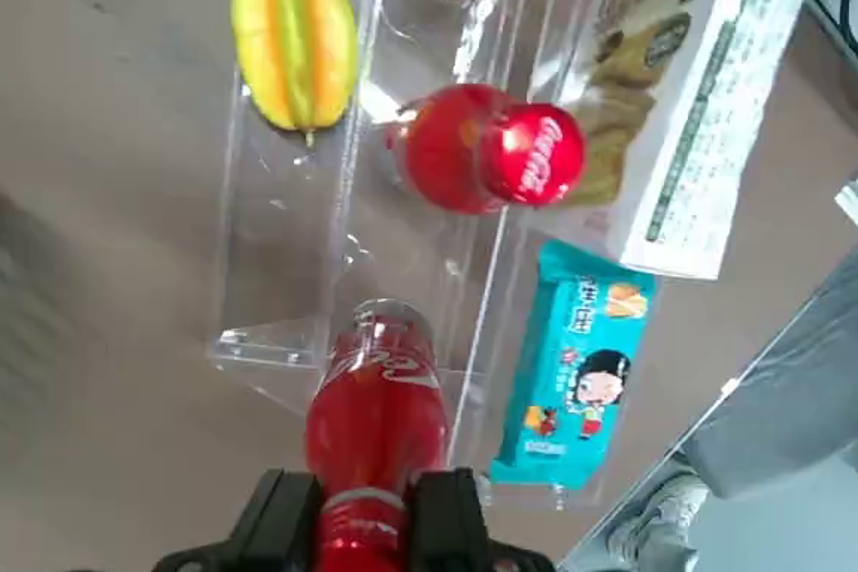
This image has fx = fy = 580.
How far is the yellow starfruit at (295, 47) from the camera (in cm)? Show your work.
True span ≈ 7.0 cm
Endpoints: (236, 47), (358, 47)
Apparent span = 358 − 236 = 122 px
Distance from the camera = focal length × true span / apparent span = 580 × 7.0 / 122 = 33.3 cm
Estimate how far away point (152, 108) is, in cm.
37.4
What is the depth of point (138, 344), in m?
0.415
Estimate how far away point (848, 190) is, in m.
0.464
